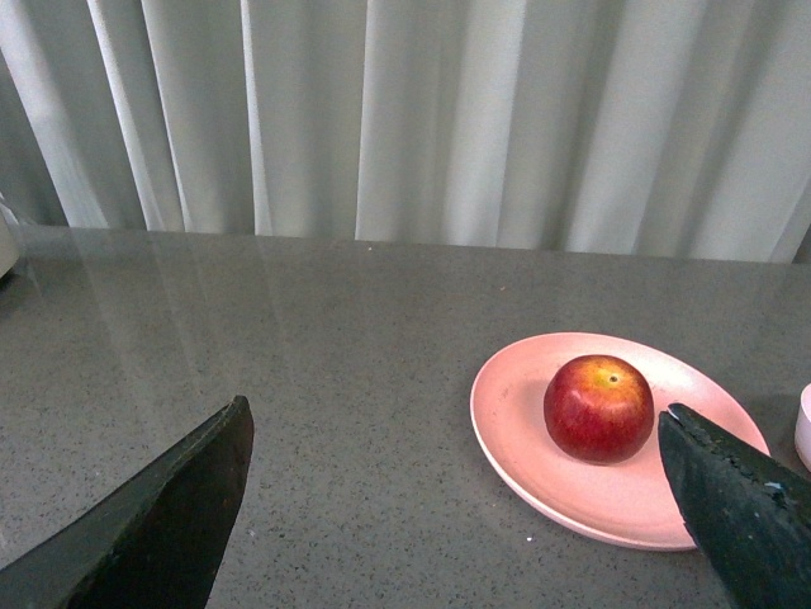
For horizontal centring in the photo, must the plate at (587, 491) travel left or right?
Left.
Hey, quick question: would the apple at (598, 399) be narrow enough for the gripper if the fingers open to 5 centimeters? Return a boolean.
False
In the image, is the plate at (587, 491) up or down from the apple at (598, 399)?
Down.
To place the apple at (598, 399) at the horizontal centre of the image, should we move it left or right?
Left.
